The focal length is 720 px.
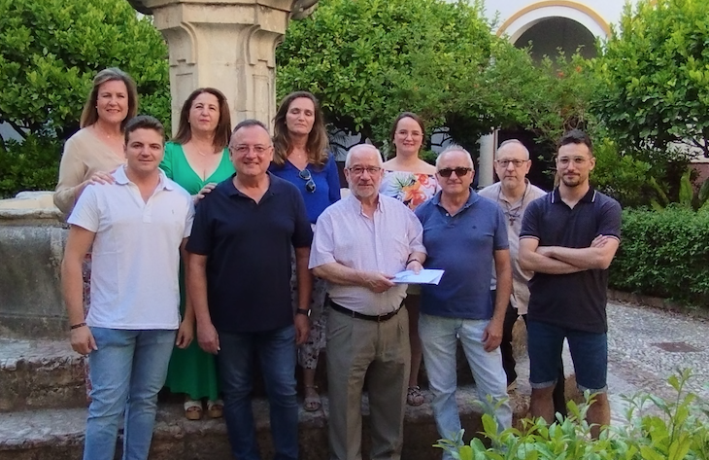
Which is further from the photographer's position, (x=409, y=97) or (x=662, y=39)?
(x=409, y=97)

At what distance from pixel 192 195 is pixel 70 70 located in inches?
261

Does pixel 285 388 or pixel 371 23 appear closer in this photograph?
pixel 285 388

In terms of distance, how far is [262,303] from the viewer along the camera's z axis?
10.7ft

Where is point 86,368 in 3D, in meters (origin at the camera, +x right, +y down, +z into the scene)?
(-1.35, 0.70, 3.64)

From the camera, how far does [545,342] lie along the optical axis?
3.54 meters

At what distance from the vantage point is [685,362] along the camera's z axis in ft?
21.4

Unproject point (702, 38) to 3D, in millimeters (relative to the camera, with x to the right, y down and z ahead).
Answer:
(4483, -2463, 9289)

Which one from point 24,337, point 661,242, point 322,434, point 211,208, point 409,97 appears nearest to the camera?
point 211,208

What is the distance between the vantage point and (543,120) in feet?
38.8

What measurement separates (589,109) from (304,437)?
8464 millimetres

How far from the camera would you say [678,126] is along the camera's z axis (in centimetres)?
954

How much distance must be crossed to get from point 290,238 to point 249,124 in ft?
1.85

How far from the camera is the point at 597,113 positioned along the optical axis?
10367 mm

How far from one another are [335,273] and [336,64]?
867 cm

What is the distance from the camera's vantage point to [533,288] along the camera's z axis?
3.59m

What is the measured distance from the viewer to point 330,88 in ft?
38.4

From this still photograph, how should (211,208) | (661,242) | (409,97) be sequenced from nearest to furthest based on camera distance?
(211,208) < (661,242) < (409,97)

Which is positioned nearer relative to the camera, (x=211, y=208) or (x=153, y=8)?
(x=211, y=208)

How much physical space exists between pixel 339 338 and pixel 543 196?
4.06 ft

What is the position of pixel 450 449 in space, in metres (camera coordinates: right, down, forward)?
(0.23, 0.53, 1.74)

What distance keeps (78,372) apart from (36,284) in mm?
777

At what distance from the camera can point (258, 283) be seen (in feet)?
10.7
